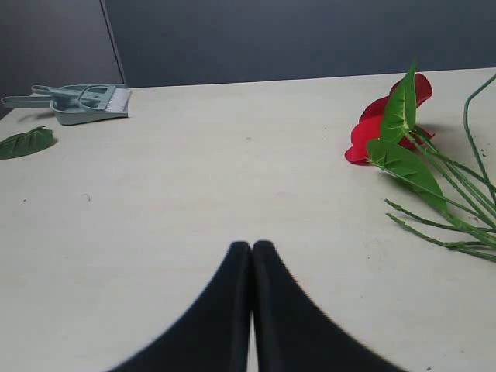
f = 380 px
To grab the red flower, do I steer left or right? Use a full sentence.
Compared with the jaws, the red flower is off to the right.
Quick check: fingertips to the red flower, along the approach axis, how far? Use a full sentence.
Ignoring sideways offset, the red flower is ahead of the fingertips along the gripper's axis by 0.328 m.
